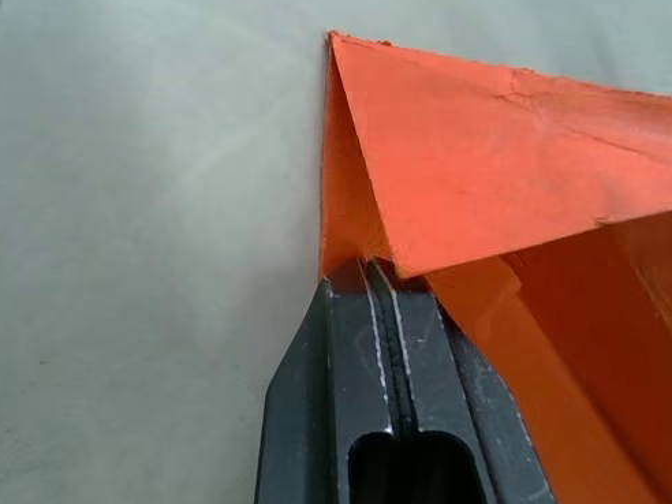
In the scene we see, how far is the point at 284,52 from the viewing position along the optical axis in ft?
0.384

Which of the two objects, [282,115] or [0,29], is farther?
[282,115]

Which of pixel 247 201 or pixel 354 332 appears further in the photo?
pixel 247 201

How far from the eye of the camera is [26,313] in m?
0.077

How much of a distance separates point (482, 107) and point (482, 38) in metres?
0.052

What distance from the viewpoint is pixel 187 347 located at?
0.289 feet

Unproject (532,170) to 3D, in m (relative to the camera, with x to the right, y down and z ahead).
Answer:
(0.035, -0.015, 0.096)

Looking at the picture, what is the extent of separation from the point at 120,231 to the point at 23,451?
3.5 centimetres

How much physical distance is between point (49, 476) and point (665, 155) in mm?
119

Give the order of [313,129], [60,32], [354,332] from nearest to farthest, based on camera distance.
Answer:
[354,332], [60,32], [313,129]

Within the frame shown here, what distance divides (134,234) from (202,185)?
0.016m

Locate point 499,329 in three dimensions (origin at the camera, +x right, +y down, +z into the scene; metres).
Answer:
(0.035, 0.017, 0.116)

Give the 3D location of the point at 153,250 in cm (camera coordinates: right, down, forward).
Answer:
(-3.1, 0.0, 9.0)

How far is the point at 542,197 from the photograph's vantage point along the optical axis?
0.089 m

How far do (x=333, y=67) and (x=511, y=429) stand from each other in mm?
88

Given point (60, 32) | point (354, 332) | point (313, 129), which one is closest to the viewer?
point (354, 332)

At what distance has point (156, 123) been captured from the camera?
0.317 ft

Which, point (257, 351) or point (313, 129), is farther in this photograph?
point (313, 129)

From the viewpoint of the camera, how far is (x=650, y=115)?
0.125 meters

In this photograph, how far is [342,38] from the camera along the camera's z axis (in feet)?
0.414

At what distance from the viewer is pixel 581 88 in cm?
14.3

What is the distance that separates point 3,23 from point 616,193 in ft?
0.346

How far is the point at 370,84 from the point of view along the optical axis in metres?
0.118
